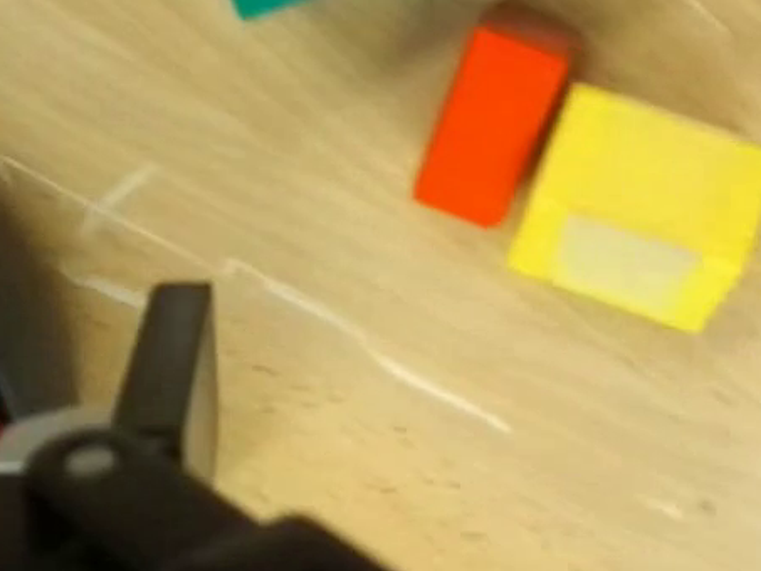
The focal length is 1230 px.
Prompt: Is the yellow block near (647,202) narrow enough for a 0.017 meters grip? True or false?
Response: False

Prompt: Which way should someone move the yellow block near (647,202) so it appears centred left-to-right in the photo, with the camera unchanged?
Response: left

